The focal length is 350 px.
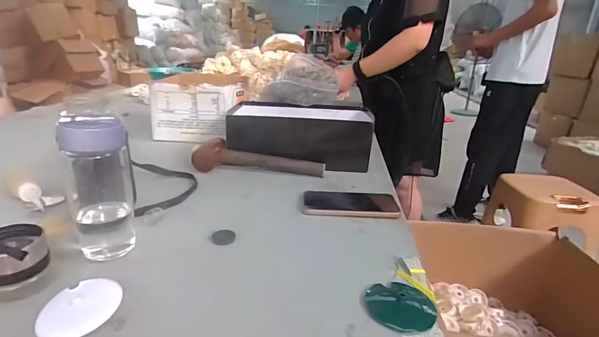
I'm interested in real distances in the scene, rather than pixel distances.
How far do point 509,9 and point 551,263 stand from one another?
98.7cm

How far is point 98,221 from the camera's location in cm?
44.8

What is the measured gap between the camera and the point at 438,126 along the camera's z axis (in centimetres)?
121.9

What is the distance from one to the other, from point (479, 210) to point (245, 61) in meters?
1.292

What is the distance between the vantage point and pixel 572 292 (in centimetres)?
107.4

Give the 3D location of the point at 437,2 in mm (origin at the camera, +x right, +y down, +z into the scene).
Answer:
(414, -495, 1032)

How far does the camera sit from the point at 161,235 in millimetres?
506

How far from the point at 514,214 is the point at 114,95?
5.334ft

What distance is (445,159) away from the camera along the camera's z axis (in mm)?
2195

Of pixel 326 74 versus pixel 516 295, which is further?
pixel 516 295

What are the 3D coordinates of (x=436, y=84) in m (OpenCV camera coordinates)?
(0.459, -0.282, 1.157)

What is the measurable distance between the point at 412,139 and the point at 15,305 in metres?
1.106

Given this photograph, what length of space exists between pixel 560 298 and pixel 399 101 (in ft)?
2.753

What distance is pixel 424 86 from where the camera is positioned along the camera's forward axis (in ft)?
3.764

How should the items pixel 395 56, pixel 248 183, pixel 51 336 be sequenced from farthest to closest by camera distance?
pixel 395 56
pixel 248 183
pixel 51 336

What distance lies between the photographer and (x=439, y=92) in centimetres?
116.8

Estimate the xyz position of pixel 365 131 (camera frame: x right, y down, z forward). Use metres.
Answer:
(0.144, -0.081, 0.756)

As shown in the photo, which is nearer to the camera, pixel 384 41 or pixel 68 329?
pixel 68 329

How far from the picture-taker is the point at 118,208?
45.7 centimetres

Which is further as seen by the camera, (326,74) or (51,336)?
(326,74)

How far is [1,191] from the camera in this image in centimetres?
55.6

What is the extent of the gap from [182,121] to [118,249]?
497 mm

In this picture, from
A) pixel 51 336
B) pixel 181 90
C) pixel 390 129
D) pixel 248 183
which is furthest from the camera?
pixel 390 129
